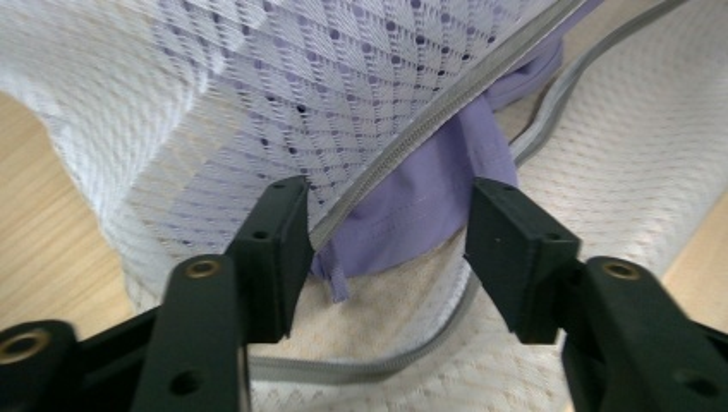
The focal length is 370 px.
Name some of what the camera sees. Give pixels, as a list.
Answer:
- grey zipper (412, 146)

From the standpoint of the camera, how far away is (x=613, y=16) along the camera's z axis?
200 mm

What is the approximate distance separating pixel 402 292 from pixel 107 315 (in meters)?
0.115

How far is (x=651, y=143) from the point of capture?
0.560 feet

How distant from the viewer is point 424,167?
0.152 m

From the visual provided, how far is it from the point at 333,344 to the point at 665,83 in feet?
0.667

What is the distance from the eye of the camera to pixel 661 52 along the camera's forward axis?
0.193 meters

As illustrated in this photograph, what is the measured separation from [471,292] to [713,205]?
0.113 meters

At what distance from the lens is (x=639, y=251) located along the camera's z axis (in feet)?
0.484

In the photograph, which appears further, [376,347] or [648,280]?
[376,347]

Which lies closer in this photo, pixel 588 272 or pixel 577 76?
pixel 588 272

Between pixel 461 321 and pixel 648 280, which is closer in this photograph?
pixel 648 280

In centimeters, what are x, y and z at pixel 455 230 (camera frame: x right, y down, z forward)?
(3.7, 1.0, 15.1)

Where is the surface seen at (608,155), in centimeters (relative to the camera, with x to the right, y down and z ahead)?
(11.1, -2.3, 16.9)

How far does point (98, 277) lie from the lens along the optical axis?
0.151 meters

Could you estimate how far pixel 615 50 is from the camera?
0.192 meters

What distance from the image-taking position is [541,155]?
0.547 ft

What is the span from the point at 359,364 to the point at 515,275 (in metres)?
0.076
